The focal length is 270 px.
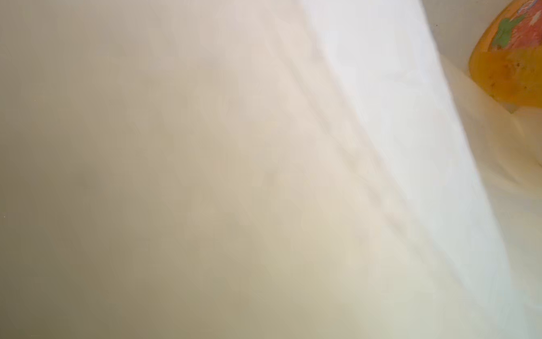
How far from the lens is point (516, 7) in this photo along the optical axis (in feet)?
0.648

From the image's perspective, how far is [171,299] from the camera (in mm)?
94

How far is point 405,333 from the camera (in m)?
0.078

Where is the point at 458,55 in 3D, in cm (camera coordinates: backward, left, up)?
(-23.1, -17.3, 9.8)

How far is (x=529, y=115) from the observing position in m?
0.213

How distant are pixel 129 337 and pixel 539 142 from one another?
29.2cm

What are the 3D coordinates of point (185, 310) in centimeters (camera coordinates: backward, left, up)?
(-9.4, 2.7, -4.2)

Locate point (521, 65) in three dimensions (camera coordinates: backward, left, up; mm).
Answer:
(-176, -180, 69)

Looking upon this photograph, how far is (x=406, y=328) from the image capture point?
0.077 meters

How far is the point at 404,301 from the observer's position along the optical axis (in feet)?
0.368

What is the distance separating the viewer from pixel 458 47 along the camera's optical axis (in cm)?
22.9

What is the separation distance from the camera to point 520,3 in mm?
198

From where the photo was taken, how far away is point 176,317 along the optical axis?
83 millimetres
